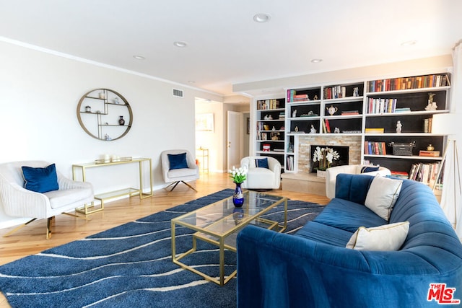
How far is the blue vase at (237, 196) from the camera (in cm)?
269.3
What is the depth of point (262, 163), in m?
5.090
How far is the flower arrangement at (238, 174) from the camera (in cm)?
273.2
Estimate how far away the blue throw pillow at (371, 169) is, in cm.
348.2
